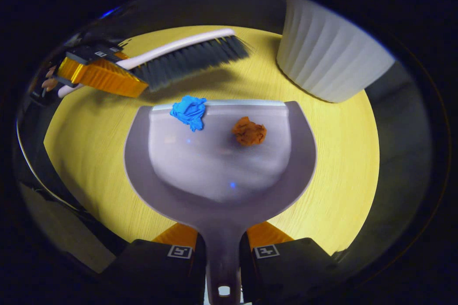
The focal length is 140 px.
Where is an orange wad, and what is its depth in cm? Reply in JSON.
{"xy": [249, 131], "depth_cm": 16.3}
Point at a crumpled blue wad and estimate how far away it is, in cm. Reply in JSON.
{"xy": [190, 112], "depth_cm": 16.3}
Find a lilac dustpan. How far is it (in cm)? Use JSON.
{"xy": [220, 178], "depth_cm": 16.1}
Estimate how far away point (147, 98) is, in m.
0.225
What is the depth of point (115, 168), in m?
0.194
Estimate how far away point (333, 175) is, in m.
0.166
